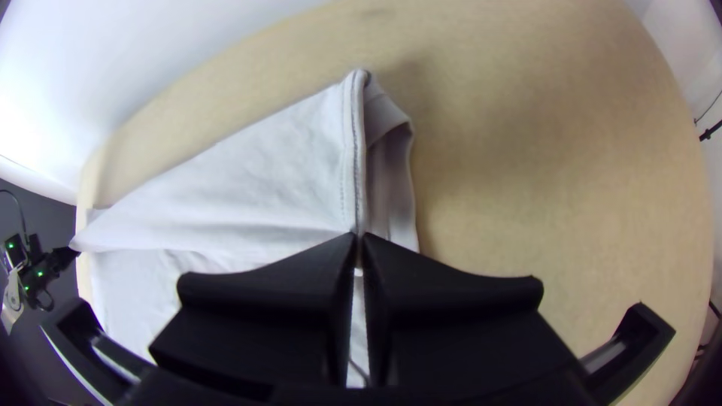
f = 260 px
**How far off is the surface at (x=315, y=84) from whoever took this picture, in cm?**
19.0 cm

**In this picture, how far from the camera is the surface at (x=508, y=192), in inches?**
5.1 in

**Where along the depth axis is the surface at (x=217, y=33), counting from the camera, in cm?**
25.4 cm

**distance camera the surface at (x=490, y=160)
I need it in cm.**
13.8 cm

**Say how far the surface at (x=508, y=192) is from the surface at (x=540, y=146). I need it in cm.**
3.8 cm

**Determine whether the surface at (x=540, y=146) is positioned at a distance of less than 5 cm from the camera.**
Nope

